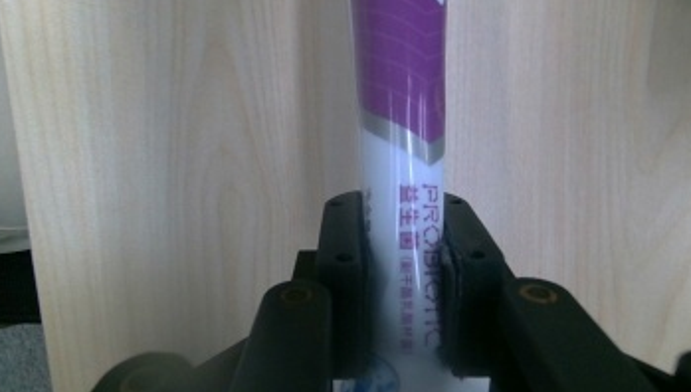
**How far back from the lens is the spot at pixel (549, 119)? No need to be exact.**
I'd say 16 cm.

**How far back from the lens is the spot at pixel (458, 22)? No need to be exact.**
I'd say 15 cm.

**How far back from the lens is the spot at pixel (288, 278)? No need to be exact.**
I'd say 16 cm.

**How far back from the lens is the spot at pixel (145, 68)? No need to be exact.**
I'd say 15 cm.

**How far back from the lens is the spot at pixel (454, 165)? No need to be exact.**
I'd say 16 cm.

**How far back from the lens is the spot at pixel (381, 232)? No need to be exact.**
I'd say 8 cm.

